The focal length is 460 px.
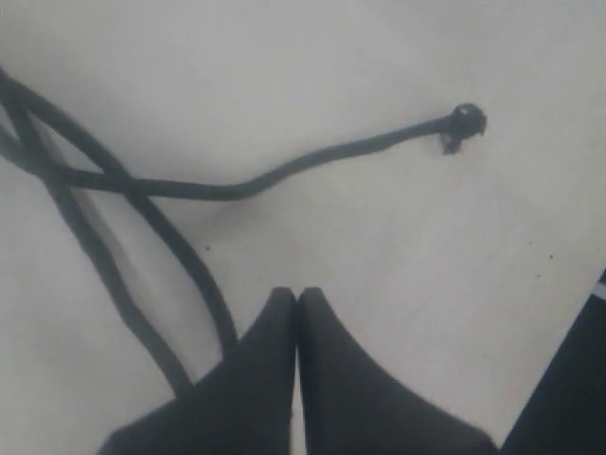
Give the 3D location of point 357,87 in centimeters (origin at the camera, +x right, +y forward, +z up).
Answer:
(2.7, 22.7, 5.8)

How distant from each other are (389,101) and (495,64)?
6.4 centimetres

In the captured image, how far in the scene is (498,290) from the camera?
23.7 cm

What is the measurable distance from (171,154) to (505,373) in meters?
0.192

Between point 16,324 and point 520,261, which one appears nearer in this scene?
point 16,324

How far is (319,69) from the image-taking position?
0.730ft

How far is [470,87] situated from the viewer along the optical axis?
0.790 feet

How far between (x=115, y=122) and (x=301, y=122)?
8.1 cm

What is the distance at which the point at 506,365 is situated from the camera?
23.5cm

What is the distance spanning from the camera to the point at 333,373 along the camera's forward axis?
7.6cm

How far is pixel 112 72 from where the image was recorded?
0.198 metres

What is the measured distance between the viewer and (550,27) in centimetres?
25.6

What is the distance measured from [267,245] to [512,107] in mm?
149

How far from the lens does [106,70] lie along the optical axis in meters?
0.197

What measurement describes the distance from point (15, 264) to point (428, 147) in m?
0.188

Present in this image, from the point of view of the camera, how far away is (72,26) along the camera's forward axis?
7.70 inches

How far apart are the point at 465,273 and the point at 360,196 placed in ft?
0.217

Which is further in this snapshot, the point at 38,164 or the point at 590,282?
the point at 590,282

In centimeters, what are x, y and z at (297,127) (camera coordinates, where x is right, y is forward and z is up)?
(-0.2, 21.7, 3.7)

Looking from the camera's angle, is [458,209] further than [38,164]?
Yes

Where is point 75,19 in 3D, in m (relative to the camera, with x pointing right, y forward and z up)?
(-0.094, 0.196, 0.078)
